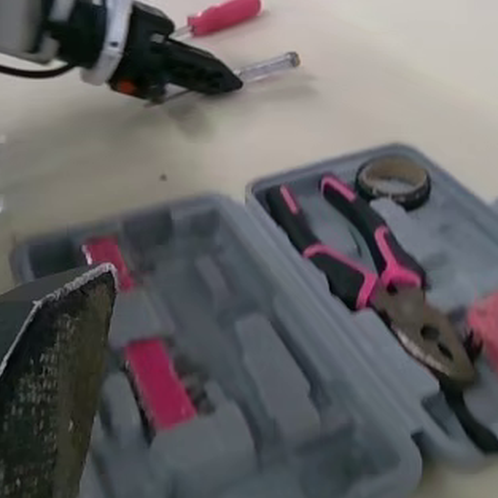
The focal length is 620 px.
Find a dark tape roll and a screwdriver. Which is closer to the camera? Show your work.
Dark tape roll: pixel (377, 174), depth: about 37.5 cm
Screwdriver: pixel (236, 10), depth: about 58.4 cm
Depths: 37.5 < 58.4
Closer: dark tape roll
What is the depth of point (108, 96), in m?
0.48
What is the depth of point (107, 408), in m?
0.24
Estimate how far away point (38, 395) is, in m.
0.07
